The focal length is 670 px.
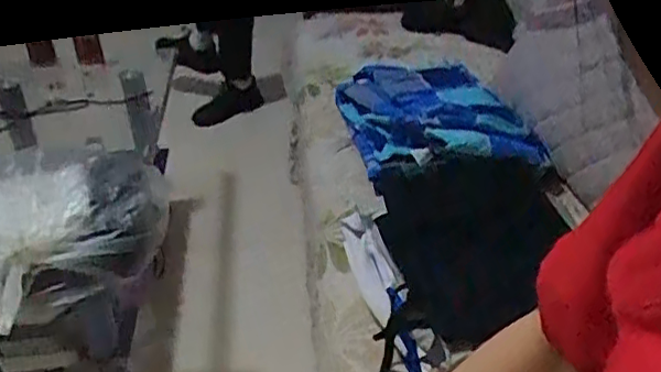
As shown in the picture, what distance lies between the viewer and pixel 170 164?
1732mm

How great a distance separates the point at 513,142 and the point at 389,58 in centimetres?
68.2

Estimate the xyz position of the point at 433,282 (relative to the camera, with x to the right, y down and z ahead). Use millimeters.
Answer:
(157, 147, 1022)

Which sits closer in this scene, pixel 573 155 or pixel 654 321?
pixel 654 321

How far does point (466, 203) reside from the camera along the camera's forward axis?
1057mm

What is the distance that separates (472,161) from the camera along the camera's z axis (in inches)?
42.26

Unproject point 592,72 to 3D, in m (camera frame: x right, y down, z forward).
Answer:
(0.408, -0.178, 1.046)

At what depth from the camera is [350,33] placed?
1.807 m

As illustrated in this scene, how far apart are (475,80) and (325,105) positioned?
35.1cm

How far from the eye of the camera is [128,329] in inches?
53.93

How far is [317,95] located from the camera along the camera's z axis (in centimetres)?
157.4

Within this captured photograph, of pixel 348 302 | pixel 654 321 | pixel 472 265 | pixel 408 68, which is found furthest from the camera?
pixel 408 68

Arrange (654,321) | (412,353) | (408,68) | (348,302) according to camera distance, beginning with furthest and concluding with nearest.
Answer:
(408,68)
(348,302)
(412,353)
(654,321)

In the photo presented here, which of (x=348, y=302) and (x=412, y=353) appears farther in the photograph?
(x=348, y=302)

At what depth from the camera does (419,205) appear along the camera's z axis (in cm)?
101.1

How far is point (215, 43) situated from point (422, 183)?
132.0 centimetres

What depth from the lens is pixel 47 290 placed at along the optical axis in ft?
2.984

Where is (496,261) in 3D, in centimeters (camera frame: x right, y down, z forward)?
(26.7, 12.2, 108.1)

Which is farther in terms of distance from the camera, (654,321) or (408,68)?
(408,68)

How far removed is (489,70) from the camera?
146.6 cm

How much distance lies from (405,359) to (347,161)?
1.827ft

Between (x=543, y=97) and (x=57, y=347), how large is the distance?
0.964 m
